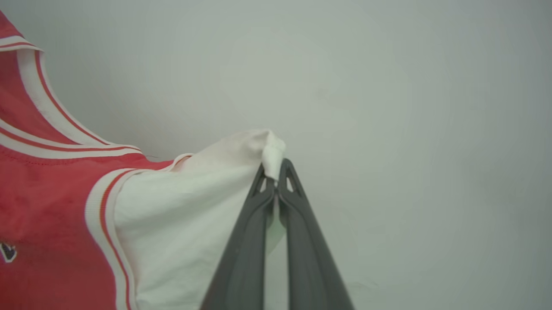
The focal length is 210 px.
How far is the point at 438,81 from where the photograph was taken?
0.995 feet

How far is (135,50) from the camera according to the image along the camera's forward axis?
12.91 inches

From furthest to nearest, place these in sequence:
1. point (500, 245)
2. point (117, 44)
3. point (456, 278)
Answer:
point (456, 278)
point (500, 245)
point (117, 44)

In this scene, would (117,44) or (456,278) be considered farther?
(456,278)

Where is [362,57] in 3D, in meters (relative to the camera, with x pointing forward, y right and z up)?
(0.309, 0.130, 0.141)

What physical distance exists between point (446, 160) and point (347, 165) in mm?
159

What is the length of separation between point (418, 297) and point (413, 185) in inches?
12.02

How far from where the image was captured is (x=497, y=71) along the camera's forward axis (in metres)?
0.28

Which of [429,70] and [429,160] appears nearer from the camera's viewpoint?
[429,70]

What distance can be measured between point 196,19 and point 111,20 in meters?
0.14

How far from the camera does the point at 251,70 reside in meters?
0.32

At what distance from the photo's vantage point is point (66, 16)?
317 millimetres

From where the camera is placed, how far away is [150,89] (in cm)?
34.9

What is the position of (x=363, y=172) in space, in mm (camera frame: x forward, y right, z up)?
(364, 154, -33)

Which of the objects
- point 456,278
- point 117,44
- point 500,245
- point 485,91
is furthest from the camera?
point 456,278

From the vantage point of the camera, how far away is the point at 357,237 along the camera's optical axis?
1.365 ft

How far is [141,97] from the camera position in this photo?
35.6cm

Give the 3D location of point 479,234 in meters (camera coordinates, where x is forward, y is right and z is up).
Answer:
(0.370, 0.378, -0.151)

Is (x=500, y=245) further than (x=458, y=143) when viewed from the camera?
Yes

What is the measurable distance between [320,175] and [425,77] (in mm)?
220

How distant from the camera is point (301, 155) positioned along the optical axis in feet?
1.20

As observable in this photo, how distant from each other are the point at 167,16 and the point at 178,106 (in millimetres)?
134

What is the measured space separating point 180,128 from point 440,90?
1.387ft
